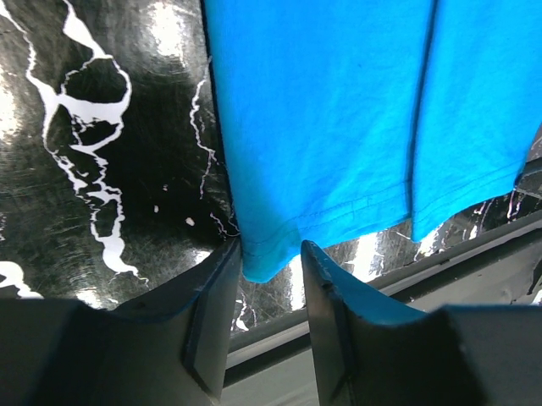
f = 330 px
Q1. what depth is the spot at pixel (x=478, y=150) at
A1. 19.2 centimetres

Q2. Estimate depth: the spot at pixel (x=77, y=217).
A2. 11.4 centimetres

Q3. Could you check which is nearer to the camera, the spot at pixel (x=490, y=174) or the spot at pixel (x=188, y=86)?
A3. The spot at pixel (x=188, y=86)

